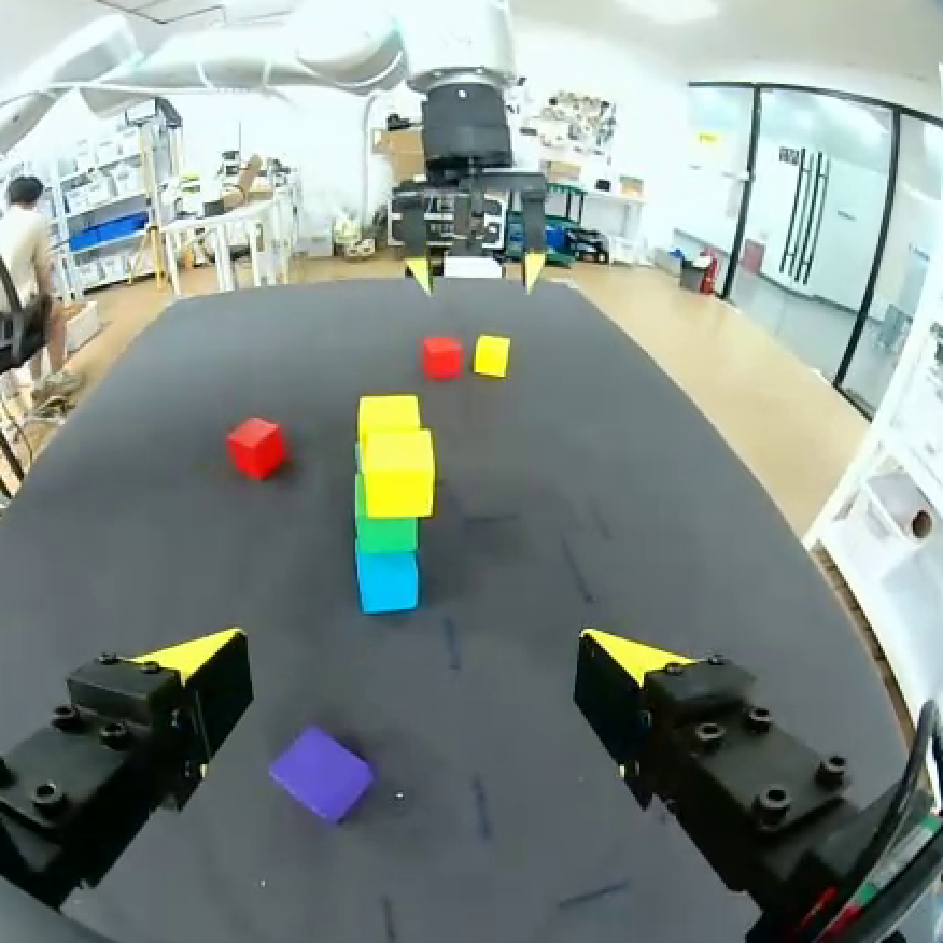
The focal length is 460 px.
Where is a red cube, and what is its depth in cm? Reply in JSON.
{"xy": [259, 440], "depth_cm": 30.7}
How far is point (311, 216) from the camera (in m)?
3.51
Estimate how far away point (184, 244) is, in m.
3.05
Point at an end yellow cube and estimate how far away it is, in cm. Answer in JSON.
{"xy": [379, 412], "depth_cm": 22.9}
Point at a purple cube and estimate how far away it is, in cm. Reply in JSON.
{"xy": [321, 773], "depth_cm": 14.8}
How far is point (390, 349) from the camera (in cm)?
48.4
